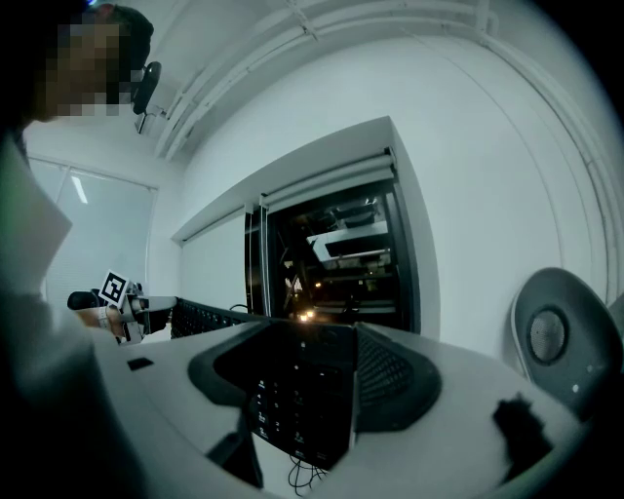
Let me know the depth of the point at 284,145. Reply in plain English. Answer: 55.8 centimetres from the camera.
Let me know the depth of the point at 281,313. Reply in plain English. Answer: 76.8 centimetres from the camera.
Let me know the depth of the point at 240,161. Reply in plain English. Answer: 70.8 centimetres from the camera.
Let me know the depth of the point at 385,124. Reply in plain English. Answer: 39.4 centimetres from the camera.
